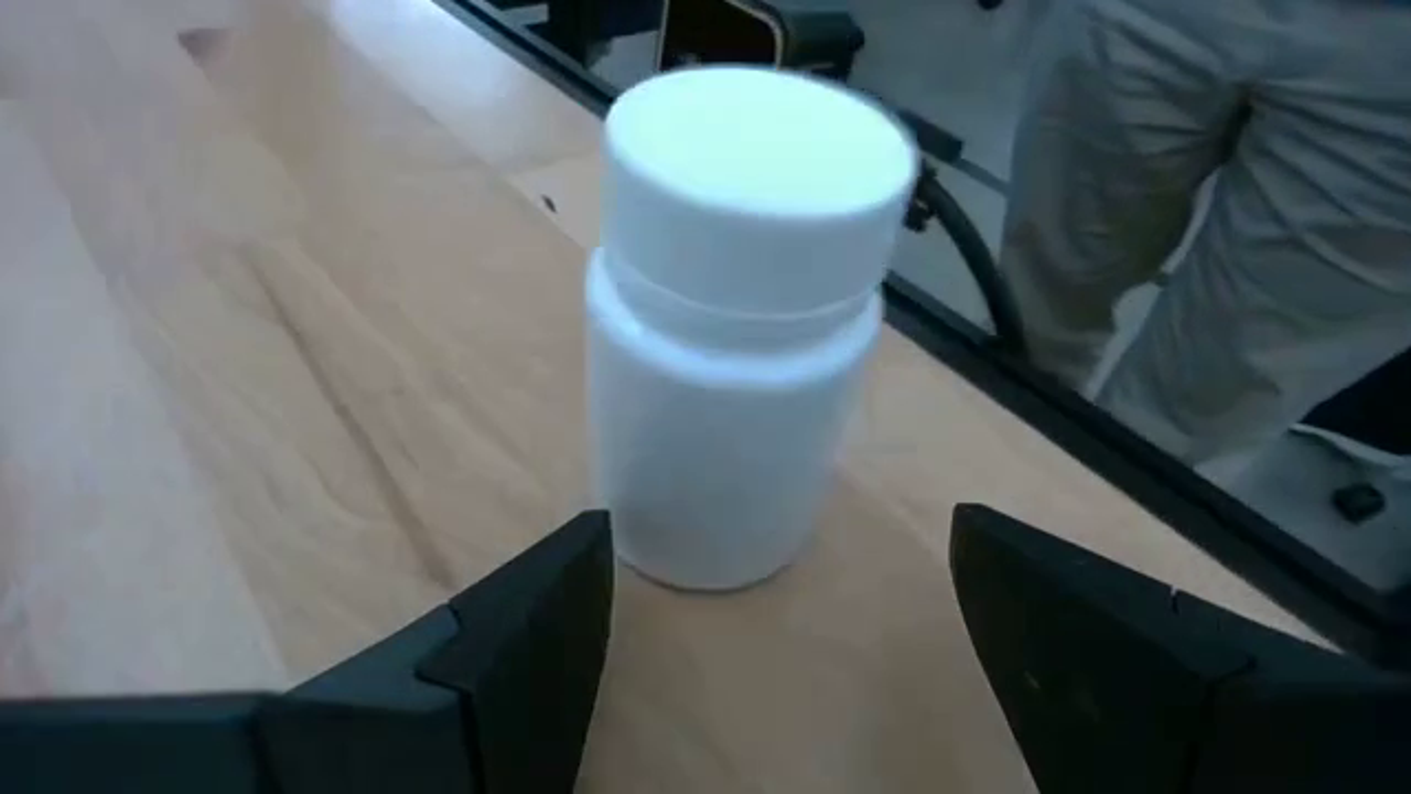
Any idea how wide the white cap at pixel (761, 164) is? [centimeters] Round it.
3 cm
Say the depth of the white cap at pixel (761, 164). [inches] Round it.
3 in
